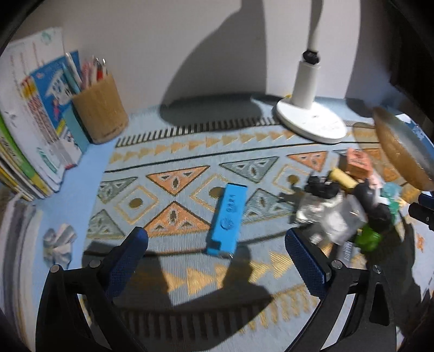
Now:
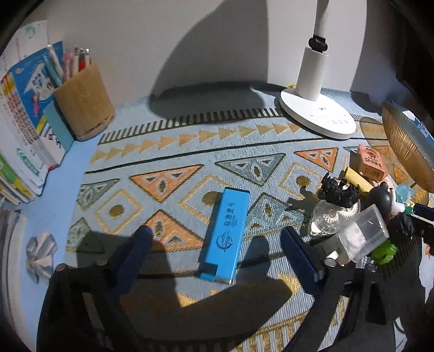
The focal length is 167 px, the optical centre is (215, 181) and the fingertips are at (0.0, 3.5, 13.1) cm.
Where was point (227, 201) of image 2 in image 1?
[229, 193]
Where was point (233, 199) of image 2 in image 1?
[234, 191]
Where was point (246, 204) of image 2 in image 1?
[244, 195]
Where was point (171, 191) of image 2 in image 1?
[183, 187]
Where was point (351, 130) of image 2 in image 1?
[341, 134]
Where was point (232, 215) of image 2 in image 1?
[233, 204]
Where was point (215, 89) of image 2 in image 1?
[219, 100]
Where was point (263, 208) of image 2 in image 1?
[259, 200]
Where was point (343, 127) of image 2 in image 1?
[334, 132]
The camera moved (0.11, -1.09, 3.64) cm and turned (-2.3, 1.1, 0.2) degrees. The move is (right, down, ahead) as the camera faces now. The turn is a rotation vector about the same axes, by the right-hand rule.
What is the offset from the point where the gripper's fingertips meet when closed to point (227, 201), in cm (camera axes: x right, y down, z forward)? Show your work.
Match in image 1: (229, 193)
Lens distortion: small
With the camera's turn undone = (229, 193) rotated by (2.3, -1.1, -0.2) degrees = (226, 186)
Parallax in y = 186 - 201 = -15 px
Pixels from centre = 186 - 181 = 5 px
Depth = (focal length * move down - pixels from centre * move ahead) / parallax = (167 * (-1.09) - 5 * 3.64) / (-15) = (-182.03 - 18.2) / (-15) = -200.23 / (-15) = 13.3 cm
Right of the camera = (x - centre x) * depth / focal length = (227 - 215) * 13.3 / 167 = 1.0 cm
Down from the camera = (y - centre y) * depth / focal length = (201 - 181) * 13.3 / 167 = 1.6 cm
From the fingertips = (right, down, depth) - fingertips = (1.0, 1.6, 13.3) - (0.0, 3.5, 13.1) = (1.0, -1.9, 0.2) cm
Is that point where the fingertips would close? maybe
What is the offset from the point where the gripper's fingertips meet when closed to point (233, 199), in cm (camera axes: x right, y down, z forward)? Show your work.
Match in image 1: (234, 191)
Lens distortion: small
With the camera's turn undone = (234, 191) rotated by (2.3, -1.1, -0.2) degrees = (231, 184)
Parallax in y = 184 - 199 = -15 px
Pixels from centre = 184 - 181 = 3 px
Depth = (focal length * move down - pixels from centre * move ahead) / parallax = (167 * (-1.09) - 3 * 3.64) / (-15) = (-182.03 - 10.92) / (-15) = -192.95 / (-15) = 12.9 cm
Right of the camera = (x - centre x) * depth / focal length = (233 - 215) * 12.9 / 167 = 1.4 cm
Down from the camera = (y - centre y) * depth / focal length = (199 - 181) * 12.9 / 167 = 1.4 cm
From the fingertips = (right, down, depth) - fingertips = (1.4, 1.4, 12.9) - (0.0, 3.5, 13.1) = (1.4, -2.1, -0.2) cm
Is that point where the fingertips would close? no
